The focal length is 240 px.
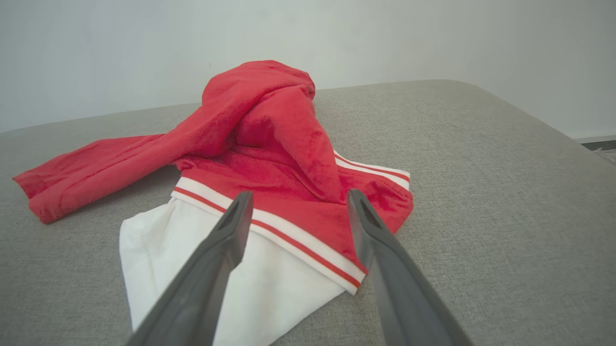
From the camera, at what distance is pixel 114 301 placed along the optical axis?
0.148 meters

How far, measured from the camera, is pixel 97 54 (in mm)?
495

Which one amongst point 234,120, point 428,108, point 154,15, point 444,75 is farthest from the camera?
point 444,75

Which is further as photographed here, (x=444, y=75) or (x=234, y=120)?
(x=444, y=75)

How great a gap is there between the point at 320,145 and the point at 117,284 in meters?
0.173

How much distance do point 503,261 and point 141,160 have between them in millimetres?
283

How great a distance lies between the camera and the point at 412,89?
1.259 ft

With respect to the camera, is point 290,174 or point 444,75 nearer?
point 290,174

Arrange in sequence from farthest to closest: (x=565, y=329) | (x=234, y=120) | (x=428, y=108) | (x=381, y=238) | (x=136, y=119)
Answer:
(x=136, y=119) > (x=428, y=108) > (x=234, y=120) > (x=565, y=329) > (x=381, y=238)

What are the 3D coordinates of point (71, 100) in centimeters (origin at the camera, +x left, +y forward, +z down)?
(59.0, 54.7, -22.5)

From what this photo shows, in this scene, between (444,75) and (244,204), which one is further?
(444,75)

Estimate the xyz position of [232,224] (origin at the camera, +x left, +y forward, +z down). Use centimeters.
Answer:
(2.9, 8.8, 1.2)

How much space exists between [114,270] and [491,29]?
2.568ft

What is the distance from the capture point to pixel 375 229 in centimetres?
8.6

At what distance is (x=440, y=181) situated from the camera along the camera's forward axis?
0.666 feet

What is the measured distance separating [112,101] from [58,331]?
618mm

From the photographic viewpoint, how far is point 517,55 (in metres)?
0.549

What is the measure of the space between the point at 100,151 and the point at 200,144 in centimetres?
13.8

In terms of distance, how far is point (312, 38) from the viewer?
0.512 meters

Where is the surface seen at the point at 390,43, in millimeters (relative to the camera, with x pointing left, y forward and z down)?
(-183, 525, -336)

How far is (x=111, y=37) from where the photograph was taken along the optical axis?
0.480 meters

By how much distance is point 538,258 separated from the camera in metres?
0.150

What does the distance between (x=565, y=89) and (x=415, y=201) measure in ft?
2.638
